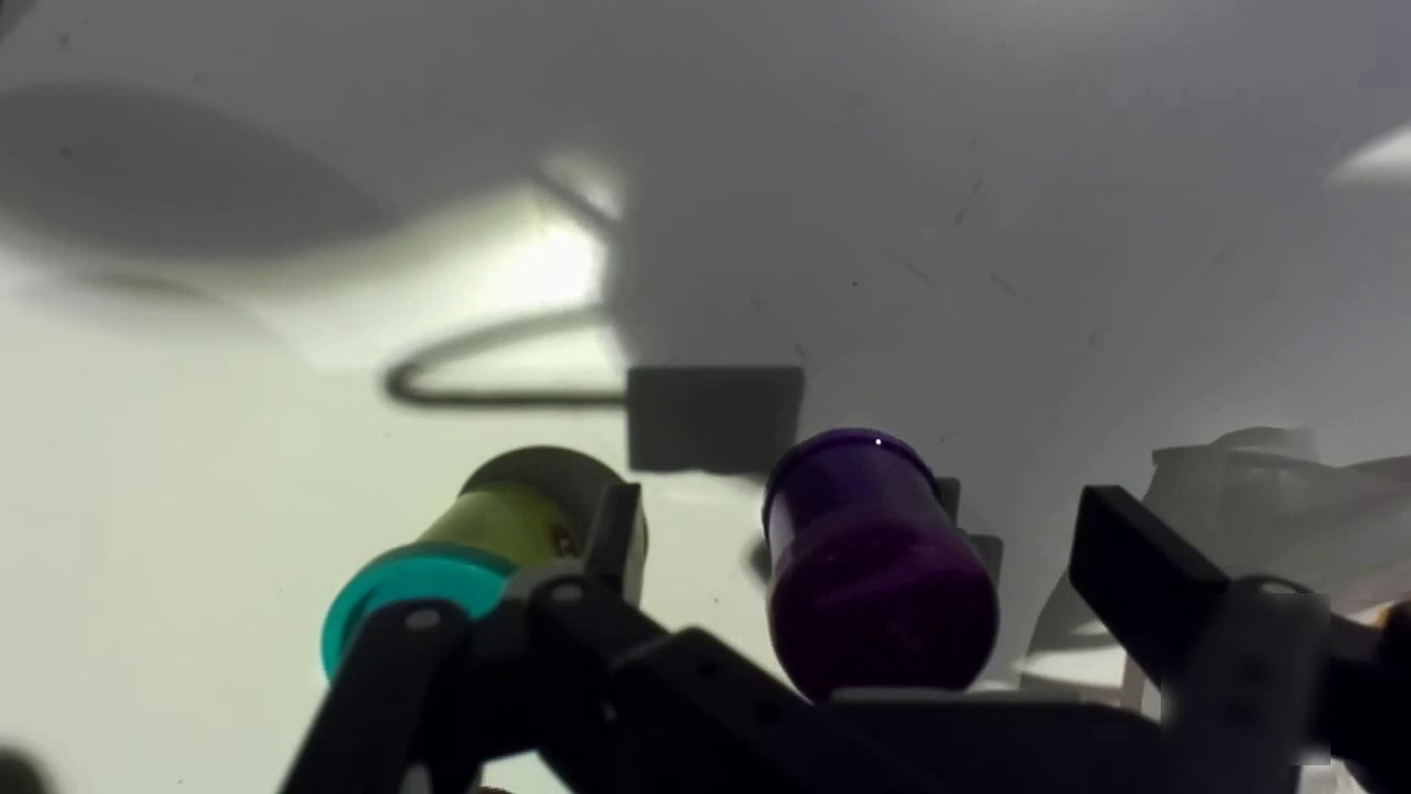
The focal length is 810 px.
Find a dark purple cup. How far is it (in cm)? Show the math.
Pixel: (871, 553)
Edges: (771, 568), (979, 553)
Size in the image = sqrt((979 - 771)^2 + (568 - 553)^2) = 209 px
True size: about 4.0 cm
Depth = focal length * true size / size in the image = 810 * 4.0 / 209 = 15.5 cm
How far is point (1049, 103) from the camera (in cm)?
17.9
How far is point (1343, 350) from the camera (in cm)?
19.3
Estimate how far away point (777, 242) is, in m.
0.191
